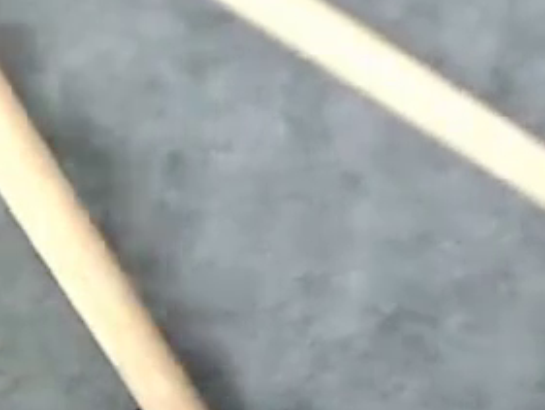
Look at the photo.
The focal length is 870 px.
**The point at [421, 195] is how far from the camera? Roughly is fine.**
Approx. 0.13 m.

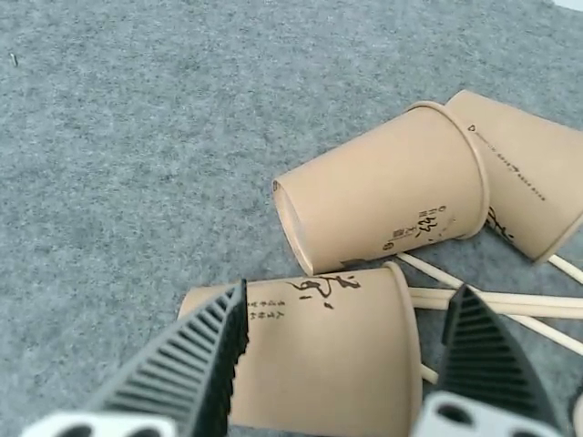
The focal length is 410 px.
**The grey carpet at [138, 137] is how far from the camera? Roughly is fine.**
Approx. 0.25 m.

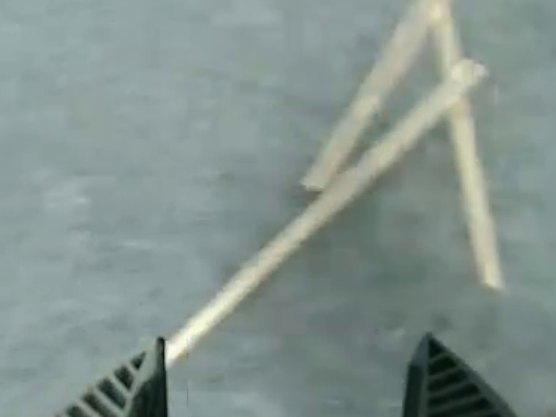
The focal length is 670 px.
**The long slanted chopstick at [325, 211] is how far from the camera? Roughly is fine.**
Approx. 0.28 m.

